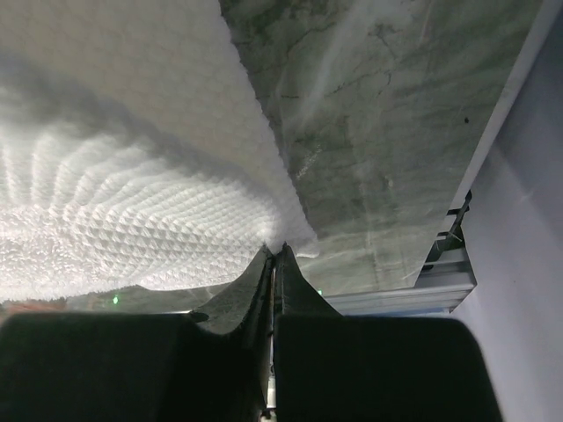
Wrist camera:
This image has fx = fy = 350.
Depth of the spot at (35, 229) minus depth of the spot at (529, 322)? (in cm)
around -4.8 cm
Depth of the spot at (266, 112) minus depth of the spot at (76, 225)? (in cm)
around -3.3 cm
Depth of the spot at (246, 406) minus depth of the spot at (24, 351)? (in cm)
around 3.8 cm
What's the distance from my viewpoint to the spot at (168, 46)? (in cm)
around 6.9 cm
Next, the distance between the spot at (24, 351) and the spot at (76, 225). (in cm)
around 10.2 cm
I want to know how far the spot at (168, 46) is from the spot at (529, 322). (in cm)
around 19.7 cm
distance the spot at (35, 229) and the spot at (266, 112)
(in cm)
around 9.7 cm
